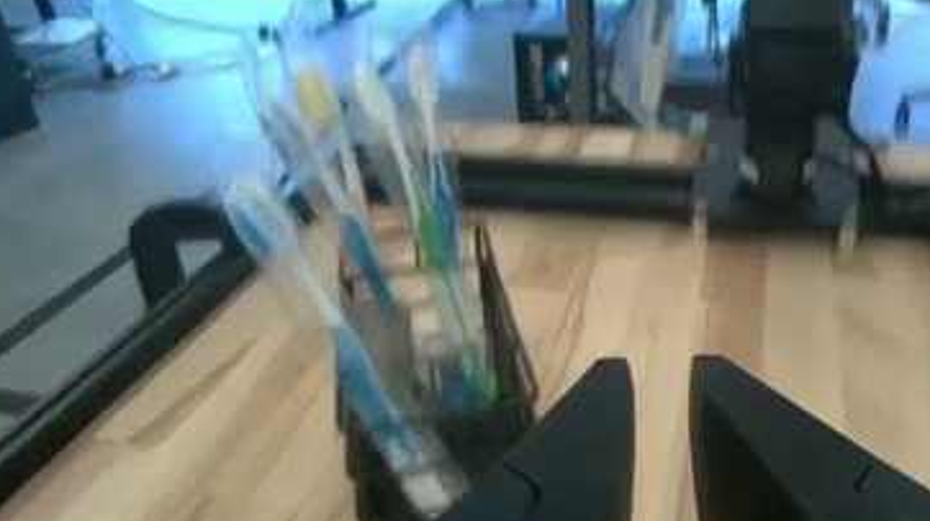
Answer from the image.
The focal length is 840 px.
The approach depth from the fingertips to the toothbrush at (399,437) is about 184 millimeters.
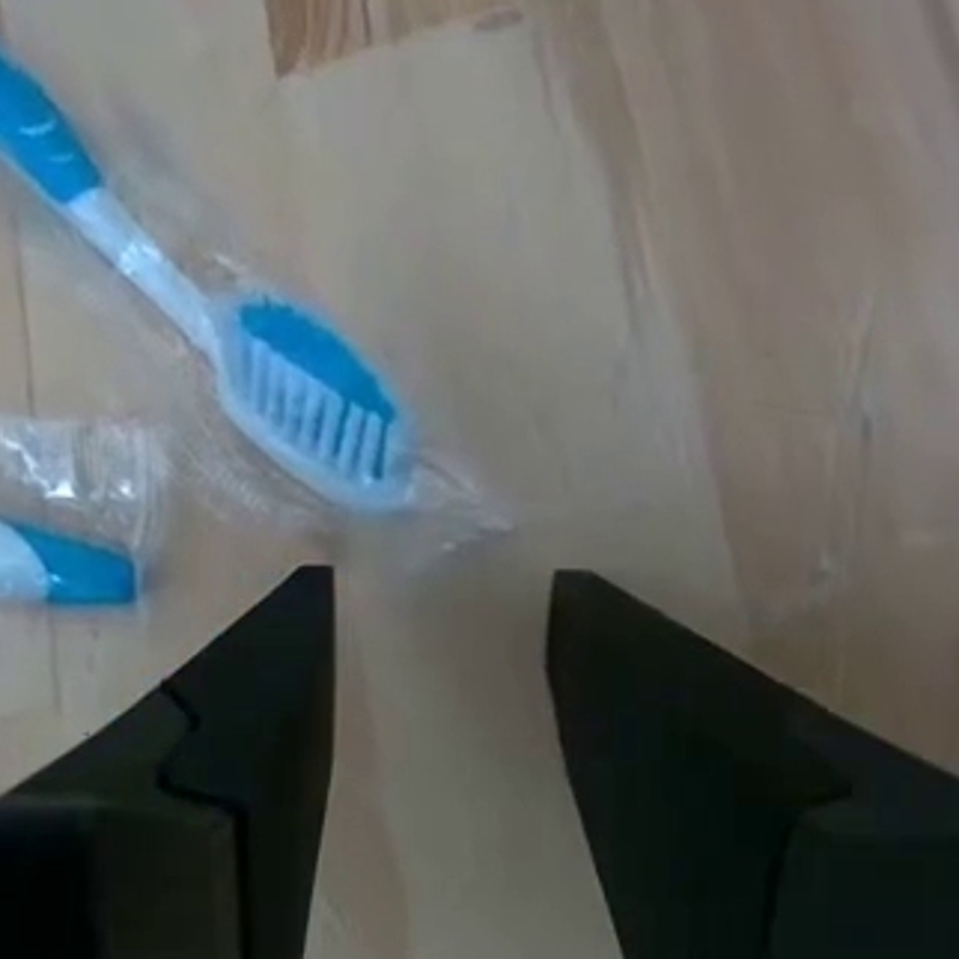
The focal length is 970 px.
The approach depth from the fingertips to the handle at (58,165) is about 49 millimeters.
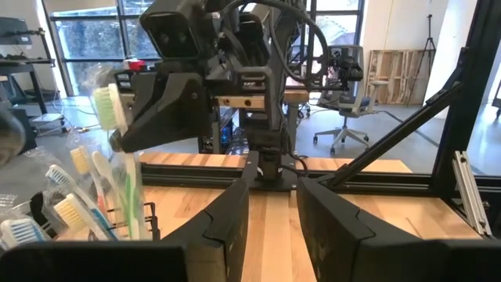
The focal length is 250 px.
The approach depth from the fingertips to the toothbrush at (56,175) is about 134 millimeters.
